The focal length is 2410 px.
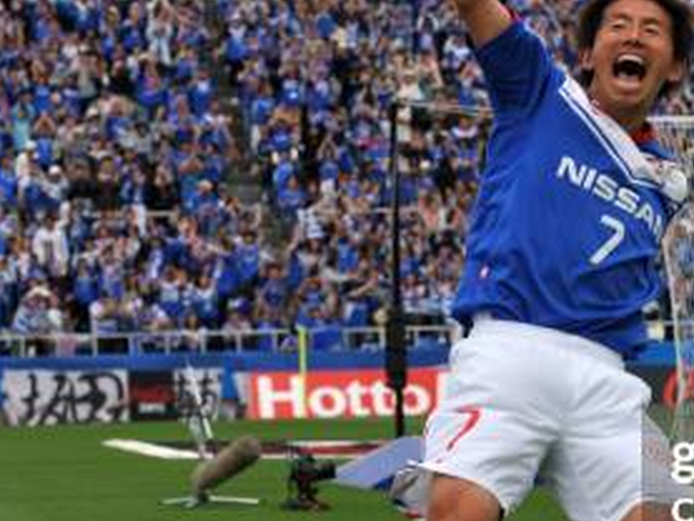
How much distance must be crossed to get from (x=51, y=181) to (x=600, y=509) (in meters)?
36.7

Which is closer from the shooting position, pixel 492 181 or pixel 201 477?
pixel 492 181

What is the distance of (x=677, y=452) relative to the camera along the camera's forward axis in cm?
2021

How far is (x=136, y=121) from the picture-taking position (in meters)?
45.0

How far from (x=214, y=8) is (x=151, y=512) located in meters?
30.9

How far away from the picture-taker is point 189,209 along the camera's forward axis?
4251 cm

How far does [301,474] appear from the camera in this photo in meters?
19.2

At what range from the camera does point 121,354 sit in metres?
38.6

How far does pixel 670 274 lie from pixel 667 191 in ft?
53.5

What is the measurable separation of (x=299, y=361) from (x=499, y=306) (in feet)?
102

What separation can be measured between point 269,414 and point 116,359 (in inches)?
103

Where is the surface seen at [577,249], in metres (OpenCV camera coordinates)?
(0.62, -0.03, 6.47)

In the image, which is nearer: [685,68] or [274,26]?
[685,68]

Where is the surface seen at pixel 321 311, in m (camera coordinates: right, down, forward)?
(-0.41, 0.84, 39.69)

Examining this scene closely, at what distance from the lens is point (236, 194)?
44.8m

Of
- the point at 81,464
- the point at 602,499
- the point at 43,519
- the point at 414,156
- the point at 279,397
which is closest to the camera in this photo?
the point at 602,499

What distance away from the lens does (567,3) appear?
4942 centimetres

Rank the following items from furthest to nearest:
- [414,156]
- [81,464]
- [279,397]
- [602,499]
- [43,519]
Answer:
[414,156], [279,397], [81,464], [43,519], [602,499]

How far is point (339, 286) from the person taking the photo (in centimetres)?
4078

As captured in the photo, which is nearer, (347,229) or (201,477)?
(201,477)

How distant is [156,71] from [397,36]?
16.0ft

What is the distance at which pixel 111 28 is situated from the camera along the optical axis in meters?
46.8

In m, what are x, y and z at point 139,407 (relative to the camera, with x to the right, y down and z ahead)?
(-3.17, 2.24, 37.15)
